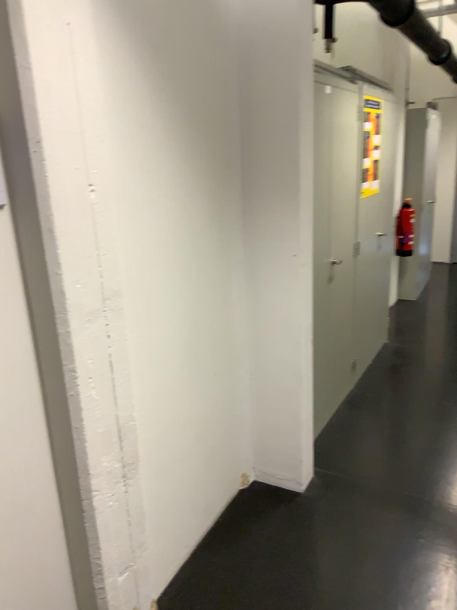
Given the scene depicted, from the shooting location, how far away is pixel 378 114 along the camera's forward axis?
135 inches

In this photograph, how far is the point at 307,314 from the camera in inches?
87.8

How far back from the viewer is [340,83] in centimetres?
273

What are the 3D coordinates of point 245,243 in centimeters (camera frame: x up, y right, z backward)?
(24, 8, -221)

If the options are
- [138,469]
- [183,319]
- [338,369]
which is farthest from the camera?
[338,369]

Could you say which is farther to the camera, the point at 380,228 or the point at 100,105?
the point at 380,228

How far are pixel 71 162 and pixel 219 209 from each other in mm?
832

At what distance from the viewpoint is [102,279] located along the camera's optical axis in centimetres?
146

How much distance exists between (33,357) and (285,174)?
3.94 feet

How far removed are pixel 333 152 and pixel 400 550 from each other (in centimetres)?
193

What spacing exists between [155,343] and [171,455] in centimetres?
47

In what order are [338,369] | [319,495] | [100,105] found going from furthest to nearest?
[338,369] → [319,495] → [100,105]

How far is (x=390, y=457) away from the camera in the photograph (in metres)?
2.62

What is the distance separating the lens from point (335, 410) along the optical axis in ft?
10.2

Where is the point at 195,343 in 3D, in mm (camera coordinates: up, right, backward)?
(-178, -128, -2012)

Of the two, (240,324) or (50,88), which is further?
(240,324)

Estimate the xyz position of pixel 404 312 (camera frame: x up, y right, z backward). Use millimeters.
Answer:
(-135, 1728, -4941)

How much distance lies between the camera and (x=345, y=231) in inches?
119

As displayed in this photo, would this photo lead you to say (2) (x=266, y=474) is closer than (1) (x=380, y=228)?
Yes

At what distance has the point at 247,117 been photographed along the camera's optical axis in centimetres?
207

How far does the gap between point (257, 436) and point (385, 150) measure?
8.18 ft

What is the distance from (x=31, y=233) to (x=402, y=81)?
4.54 meters

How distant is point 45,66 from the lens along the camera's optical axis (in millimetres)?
1213
